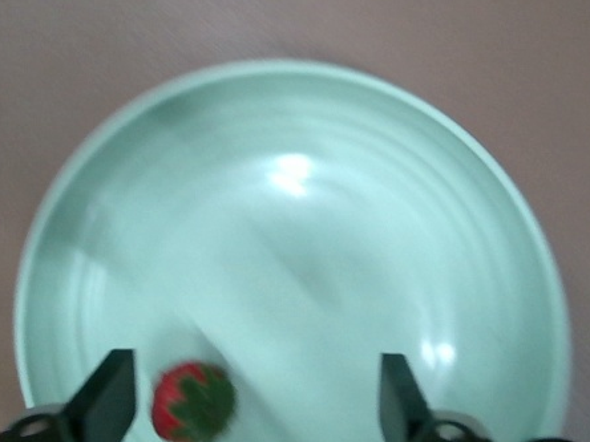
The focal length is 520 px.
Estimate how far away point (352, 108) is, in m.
0.19
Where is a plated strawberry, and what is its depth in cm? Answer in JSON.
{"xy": [194, 406], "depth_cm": 18.8}
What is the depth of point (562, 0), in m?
0.19
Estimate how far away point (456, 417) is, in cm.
11.3
